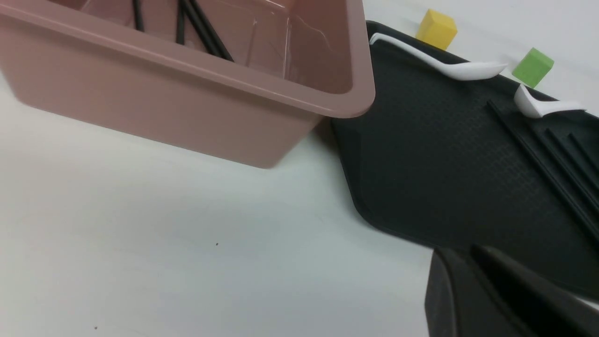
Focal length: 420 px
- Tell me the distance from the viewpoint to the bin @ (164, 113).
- I'd estimate 9.5 inches.
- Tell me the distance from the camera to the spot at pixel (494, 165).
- It's roughly 15.8 inches from the lens.
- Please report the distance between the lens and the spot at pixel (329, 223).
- Somewhere near 11.1 inches.
